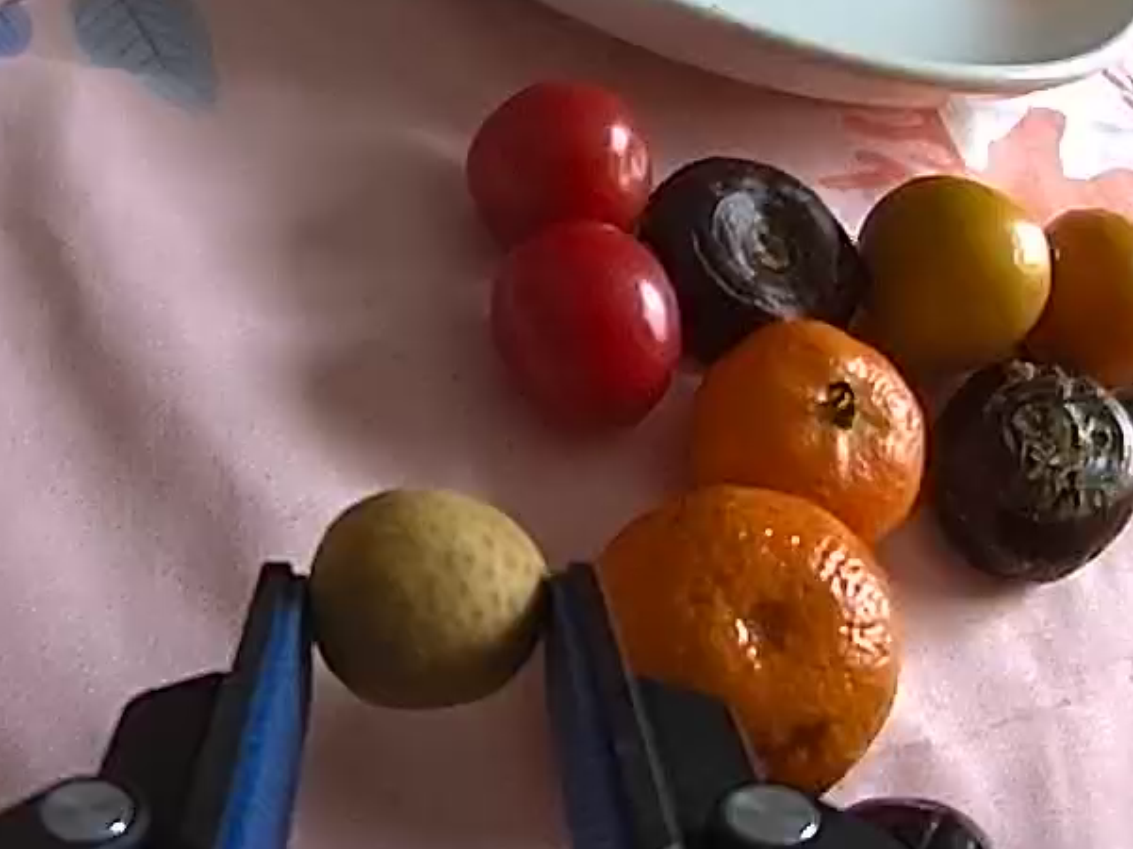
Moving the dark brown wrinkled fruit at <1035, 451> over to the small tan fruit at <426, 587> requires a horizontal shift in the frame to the left.
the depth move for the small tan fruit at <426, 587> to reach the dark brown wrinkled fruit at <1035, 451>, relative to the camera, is farther
